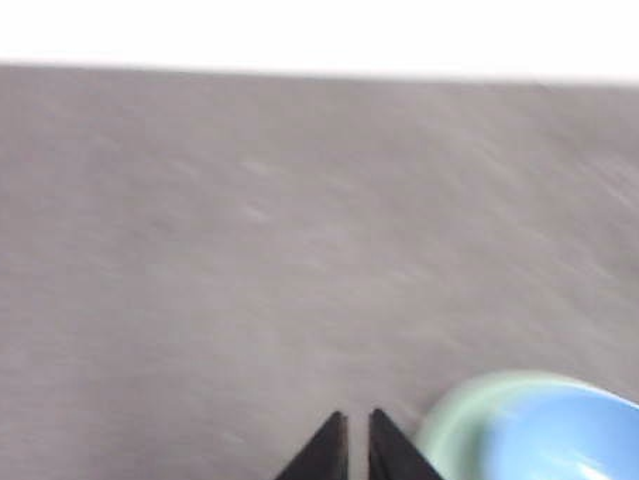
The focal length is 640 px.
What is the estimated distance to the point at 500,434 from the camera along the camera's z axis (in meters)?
0.364

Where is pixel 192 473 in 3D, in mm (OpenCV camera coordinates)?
(-72, 132, 362)

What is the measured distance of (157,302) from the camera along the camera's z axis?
46.4cm

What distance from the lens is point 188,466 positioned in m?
0.366

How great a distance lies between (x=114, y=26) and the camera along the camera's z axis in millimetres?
701

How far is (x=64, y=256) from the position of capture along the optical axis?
0.490 meters

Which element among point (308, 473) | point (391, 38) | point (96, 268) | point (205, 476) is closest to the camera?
point (308, 473)

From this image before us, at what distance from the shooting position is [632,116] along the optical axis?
2.676ft

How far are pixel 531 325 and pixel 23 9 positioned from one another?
0.574 m

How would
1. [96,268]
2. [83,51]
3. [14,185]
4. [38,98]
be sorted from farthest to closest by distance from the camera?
1. [83,51]
2. [38,98]
3. [14,185]
4. [96,268]

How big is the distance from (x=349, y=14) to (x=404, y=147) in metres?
0.179

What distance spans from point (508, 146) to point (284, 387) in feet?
1.414

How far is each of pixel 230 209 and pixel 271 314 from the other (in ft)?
0.425

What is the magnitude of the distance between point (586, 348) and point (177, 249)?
327 millimetres

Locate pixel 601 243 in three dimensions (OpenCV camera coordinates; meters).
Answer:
(0.265, 0.003, 0.590)

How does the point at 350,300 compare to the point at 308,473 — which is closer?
the point at 308,473

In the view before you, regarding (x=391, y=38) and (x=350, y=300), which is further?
(x=391, y=38)

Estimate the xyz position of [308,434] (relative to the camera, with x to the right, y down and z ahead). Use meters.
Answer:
(-0.007, 0.120, 0.391)

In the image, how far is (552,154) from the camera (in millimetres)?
711

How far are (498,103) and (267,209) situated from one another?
37.7 centimetres

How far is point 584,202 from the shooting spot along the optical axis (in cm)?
64.3

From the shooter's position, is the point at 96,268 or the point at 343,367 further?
the point at 96,268

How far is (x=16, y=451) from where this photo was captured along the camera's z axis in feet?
1.189
